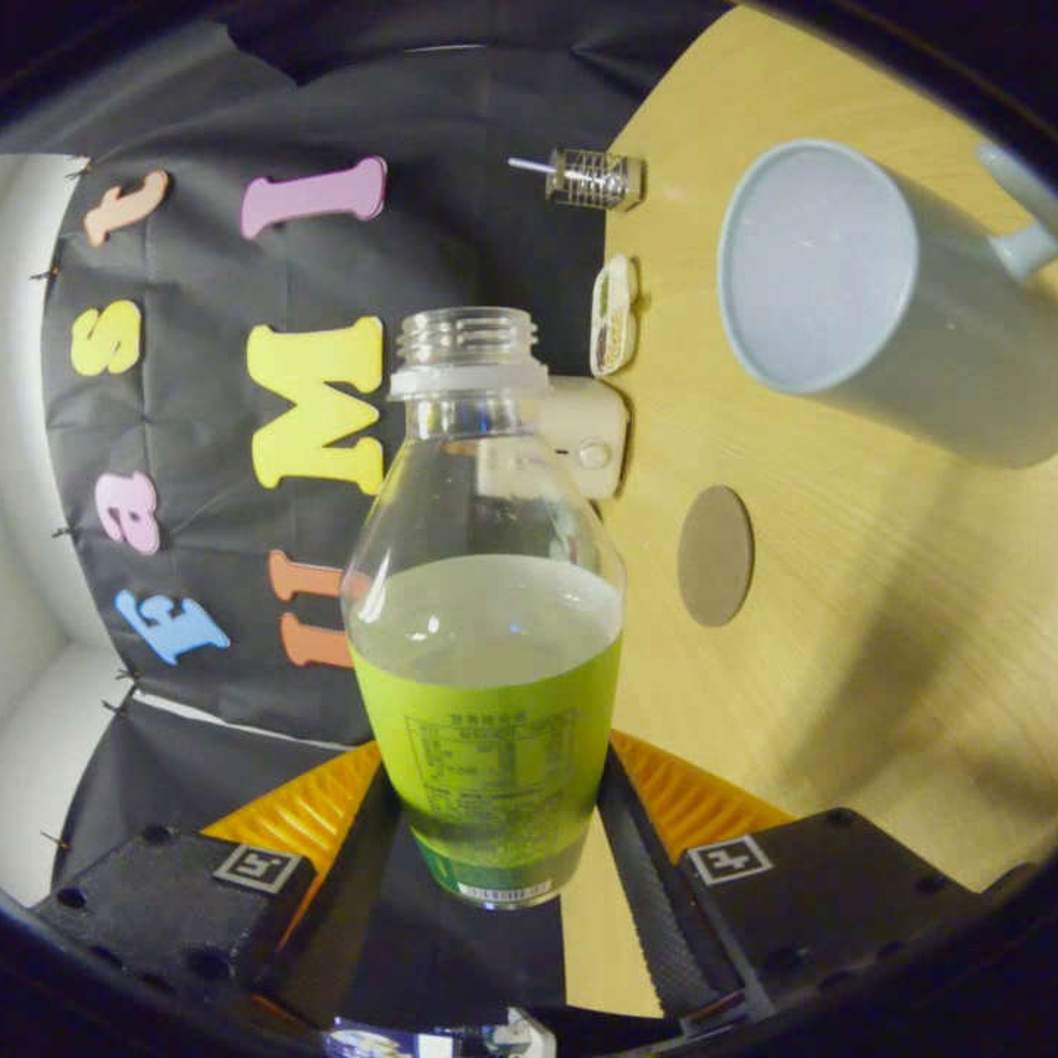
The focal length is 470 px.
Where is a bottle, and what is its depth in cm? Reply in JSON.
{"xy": [482, 582], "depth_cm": 8.5}
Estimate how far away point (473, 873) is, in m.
0.11
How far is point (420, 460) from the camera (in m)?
0.09
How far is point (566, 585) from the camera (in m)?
0.09
